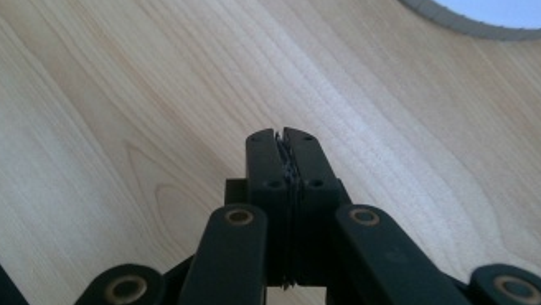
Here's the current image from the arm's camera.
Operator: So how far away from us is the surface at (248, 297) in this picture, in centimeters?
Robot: 5.2 centimeters.
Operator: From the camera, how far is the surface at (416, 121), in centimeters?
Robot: 20.1 centimeters.
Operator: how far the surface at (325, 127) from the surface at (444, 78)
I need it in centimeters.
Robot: 7.1 centimeters.
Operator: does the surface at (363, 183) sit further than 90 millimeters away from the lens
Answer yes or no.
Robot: Yes.
